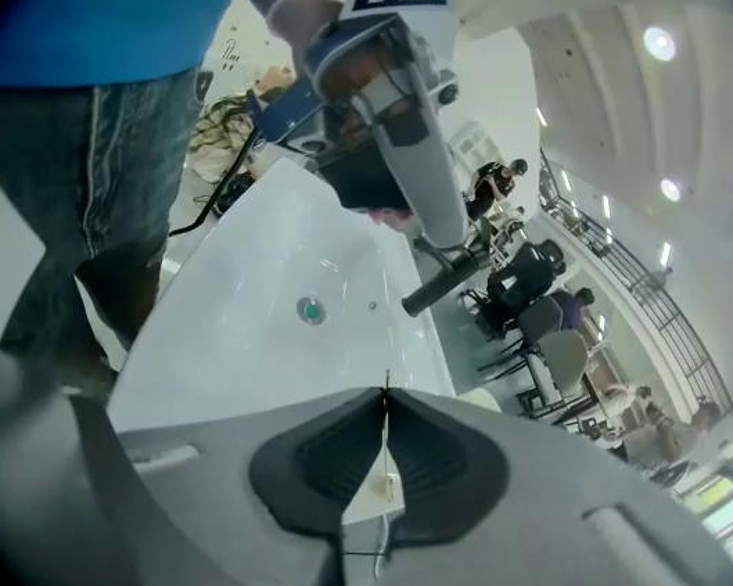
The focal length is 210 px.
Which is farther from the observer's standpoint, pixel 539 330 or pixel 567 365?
pixel 539 330

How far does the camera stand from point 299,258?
0.393 m

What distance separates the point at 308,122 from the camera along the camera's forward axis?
10.2 centimetres

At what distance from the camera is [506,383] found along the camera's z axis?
1.733 metres

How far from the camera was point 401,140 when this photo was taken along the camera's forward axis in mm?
86

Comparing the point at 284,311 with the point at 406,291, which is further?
the point at 406,291

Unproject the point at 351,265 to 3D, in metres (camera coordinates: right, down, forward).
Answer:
(-0.034, -0.060, 0.448)

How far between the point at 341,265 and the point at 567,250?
619.8 cm

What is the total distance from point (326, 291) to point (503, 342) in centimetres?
274.2

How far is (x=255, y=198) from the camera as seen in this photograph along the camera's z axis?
1.019 feet

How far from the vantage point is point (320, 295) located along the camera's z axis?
40.8cm

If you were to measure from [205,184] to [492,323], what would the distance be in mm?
3236

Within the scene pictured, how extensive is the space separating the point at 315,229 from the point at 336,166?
299 mm

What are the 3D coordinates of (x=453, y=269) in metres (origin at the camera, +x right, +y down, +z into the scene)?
(0.146, -0.039, 0.326)

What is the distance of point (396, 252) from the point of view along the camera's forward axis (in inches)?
20.91

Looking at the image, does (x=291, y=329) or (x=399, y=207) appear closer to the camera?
(x=399, y=207)

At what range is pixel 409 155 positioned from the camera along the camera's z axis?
3.47 inches
